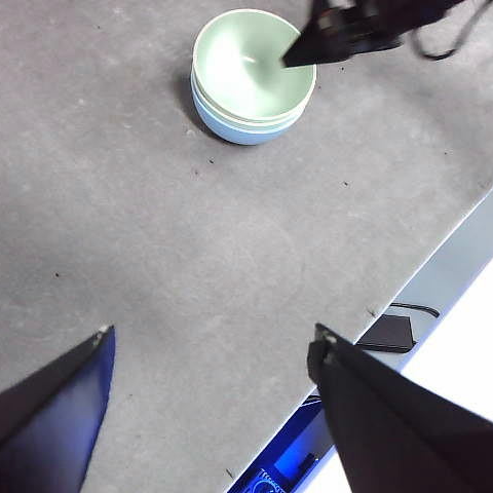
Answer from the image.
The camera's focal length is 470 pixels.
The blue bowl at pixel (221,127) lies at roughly 53.2 centimetres from the camera.
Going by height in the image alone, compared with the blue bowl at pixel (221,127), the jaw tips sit lower.
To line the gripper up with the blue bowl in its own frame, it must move 1.3 centimetres up.
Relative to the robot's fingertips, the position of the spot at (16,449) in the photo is lower.
